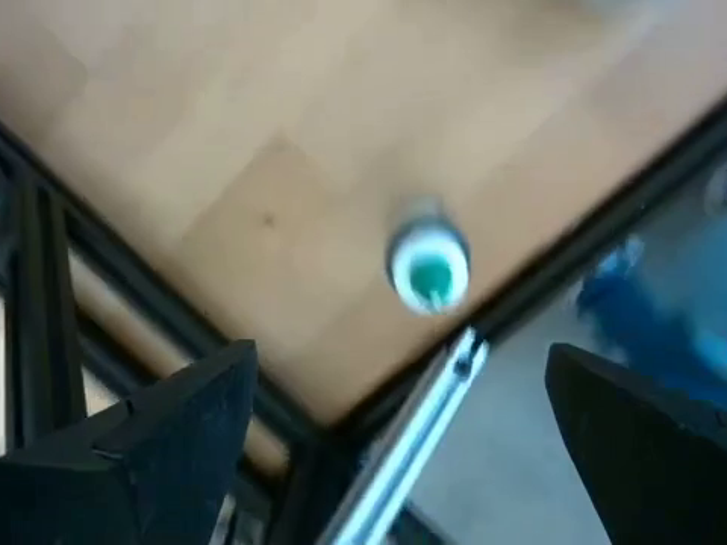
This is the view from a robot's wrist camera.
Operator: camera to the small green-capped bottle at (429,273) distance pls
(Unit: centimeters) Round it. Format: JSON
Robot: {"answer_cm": 18}
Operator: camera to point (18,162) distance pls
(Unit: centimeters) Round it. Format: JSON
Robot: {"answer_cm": 26}
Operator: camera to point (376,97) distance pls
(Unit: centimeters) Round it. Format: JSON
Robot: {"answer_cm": 26}
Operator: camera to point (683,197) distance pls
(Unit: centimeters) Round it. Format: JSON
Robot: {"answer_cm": 26}
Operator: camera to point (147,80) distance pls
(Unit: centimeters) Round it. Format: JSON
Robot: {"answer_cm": 26}
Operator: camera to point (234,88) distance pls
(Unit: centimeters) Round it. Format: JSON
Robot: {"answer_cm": 26}
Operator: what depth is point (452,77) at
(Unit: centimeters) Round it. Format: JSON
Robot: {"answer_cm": 25}
